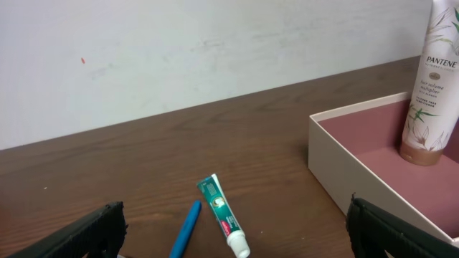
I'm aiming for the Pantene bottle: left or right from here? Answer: Right.
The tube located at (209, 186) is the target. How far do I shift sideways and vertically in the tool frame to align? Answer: Left 3.0 cm, then down 14.7 cm.
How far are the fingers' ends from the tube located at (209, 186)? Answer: 24.3 cm.
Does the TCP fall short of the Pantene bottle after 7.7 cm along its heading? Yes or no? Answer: Yes.
